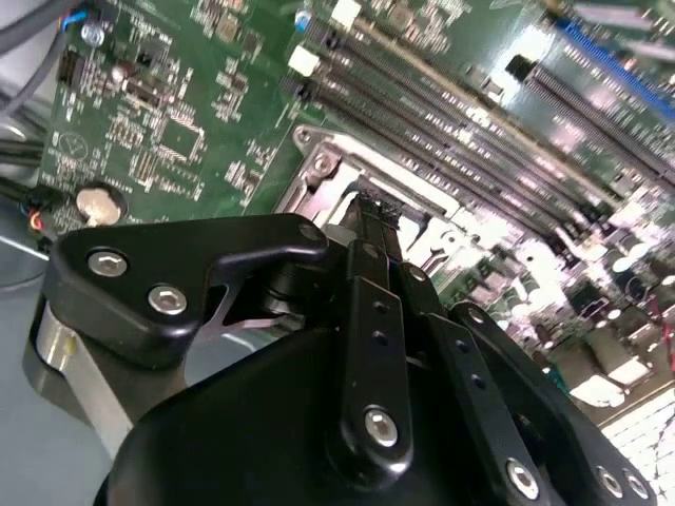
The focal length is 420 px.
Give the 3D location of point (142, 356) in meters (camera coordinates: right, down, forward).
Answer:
(-0.032, 0.018, 0.069)

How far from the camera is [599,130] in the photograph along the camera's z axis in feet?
0.527

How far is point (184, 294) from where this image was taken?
2.94 inches

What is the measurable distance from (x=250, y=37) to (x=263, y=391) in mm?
137

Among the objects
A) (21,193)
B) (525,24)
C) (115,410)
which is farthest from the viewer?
(21,193)

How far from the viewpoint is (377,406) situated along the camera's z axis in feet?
0.215

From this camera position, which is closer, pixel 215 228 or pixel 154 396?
pixel 154 396

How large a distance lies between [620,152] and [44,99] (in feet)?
0.810

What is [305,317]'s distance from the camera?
11.0cm

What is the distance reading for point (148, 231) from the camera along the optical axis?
84 millimetres

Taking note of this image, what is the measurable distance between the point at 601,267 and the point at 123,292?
220mm

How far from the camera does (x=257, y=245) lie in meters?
0.098

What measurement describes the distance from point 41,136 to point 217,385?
7.41 inches

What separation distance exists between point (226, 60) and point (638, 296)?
0.700 feet

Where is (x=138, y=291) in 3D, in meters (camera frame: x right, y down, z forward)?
(-0.033, 0.007, 0.070)

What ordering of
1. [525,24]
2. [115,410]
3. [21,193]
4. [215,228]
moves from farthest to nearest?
[21,193]
[525,24]
[215,228]
[115,410]

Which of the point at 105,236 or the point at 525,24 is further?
the point at 525,24

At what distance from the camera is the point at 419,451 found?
70 mm

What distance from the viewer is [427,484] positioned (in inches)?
2.54

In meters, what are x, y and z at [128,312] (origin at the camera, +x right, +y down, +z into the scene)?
(-0.033, 0.010, 0.066)

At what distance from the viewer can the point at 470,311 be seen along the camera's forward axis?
0.120 m

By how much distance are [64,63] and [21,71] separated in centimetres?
3.7

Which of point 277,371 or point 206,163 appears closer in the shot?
point 277,371
